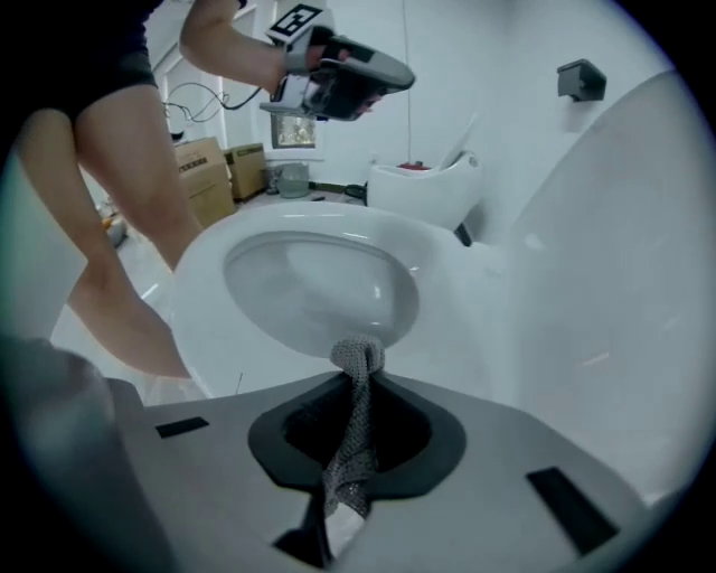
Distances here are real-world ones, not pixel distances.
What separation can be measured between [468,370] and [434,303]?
0.09 m

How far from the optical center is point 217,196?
1050mm

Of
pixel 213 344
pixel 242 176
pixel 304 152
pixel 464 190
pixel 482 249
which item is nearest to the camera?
pixel 213 344

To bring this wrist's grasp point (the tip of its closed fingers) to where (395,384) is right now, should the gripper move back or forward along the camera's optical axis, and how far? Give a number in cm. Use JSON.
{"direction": "back", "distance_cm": 2.5}

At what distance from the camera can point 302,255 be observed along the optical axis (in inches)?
15.08

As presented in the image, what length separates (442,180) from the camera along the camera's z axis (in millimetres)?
740

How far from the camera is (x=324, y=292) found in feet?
1.31

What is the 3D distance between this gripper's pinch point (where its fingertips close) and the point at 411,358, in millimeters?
82

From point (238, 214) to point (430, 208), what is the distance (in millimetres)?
907

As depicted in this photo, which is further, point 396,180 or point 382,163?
point 382,163

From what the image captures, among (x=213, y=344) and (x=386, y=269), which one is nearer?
(x=213, y=344)

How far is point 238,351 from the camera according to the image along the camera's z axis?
5.43 inches

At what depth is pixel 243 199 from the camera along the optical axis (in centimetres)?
149.0

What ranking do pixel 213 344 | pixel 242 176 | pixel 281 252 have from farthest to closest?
pixel 242 176 → pixel 281 252 → pixel 213 344

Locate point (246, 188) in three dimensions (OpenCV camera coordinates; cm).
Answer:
(-123.6, -107.0, 147.1)

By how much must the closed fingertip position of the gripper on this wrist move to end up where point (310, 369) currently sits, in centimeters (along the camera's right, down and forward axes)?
(-3.9, 2.1, 3.5)

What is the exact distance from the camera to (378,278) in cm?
34.8

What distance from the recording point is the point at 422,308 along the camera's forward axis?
0.695 ft

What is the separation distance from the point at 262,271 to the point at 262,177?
6.745 ft

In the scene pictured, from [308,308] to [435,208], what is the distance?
862 millimetres

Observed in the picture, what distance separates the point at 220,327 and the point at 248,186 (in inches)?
81.30

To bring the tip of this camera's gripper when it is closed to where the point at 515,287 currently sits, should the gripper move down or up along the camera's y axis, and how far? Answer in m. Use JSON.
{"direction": "up", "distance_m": 0.055}

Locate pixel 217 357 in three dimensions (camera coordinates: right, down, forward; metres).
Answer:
(-0.140, 0.067, 0.129)

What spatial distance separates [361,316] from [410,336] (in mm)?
207

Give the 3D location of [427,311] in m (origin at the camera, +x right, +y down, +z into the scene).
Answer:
(0.083, 0.030, 0.205)

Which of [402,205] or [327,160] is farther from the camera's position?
[327,160]

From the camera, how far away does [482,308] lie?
0.638 ft
